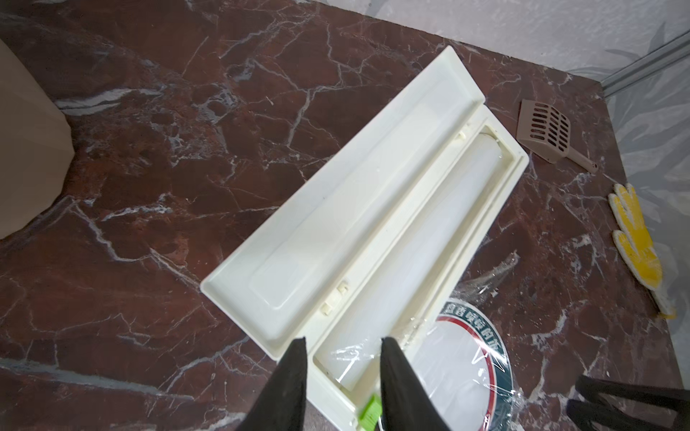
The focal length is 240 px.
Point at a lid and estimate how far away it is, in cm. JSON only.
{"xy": [276, 277], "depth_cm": 18.1}
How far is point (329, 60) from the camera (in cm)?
33.1
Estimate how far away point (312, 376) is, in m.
0.18
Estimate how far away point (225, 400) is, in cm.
22.4
